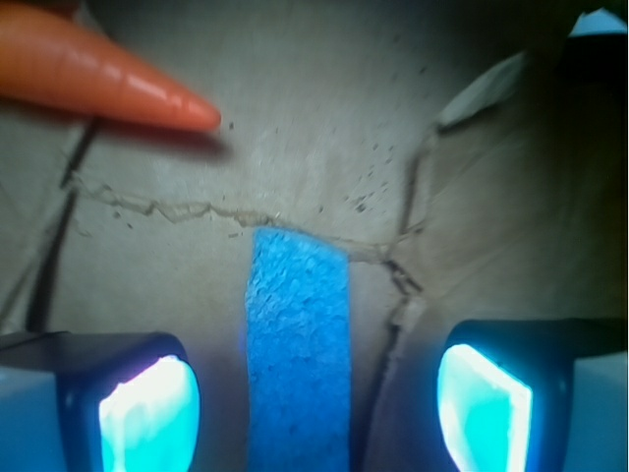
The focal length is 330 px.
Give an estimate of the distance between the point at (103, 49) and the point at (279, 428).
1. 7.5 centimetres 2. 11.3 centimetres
2. 11.3 centimetres

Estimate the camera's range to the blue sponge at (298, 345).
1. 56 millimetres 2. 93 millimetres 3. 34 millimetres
2. 93 millimetres

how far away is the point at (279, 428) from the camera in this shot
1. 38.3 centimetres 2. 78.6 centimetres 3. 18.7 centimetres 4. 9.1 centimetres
4. 9.1 centimetres

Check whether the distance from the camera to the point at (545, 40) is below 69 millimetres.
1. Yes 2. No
2. No

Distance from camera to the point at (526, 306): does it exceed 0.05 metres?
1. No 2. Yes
2. Yes

